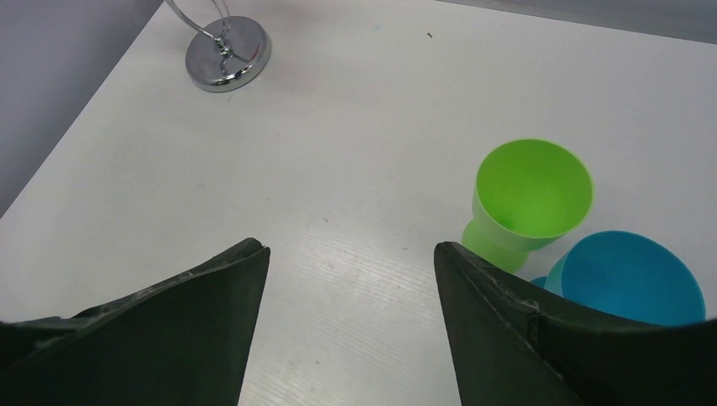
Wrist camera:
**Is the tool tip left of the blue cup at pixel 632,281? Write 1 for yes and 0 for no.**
1

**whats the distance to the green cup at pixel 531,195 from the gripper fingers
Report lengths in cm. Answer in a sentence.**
Right now, the green cup at pixel 531,195 is 23.8 centimeters from the gripper tips.

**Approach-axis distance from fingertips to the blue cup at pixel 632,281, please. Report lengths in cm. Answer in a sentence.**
In the pointing direction, the distance still to close between the jaws and the blue cup at pixel 632,281 is 5.2 centimeters.

